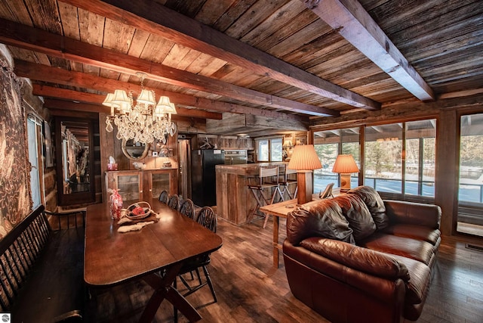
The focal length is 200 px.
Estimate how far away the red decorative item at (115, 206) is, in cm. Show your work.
Edge pixels: (115, 189), (117, 220)
True size ~ 35.3 cm
Apparent size = sqrt((117 - 115)**2 + (220 - 189)**2) = 31 px
Depth = focal length * true size / apparent size = 200 * 35.3 / 31 = 227.7 cm
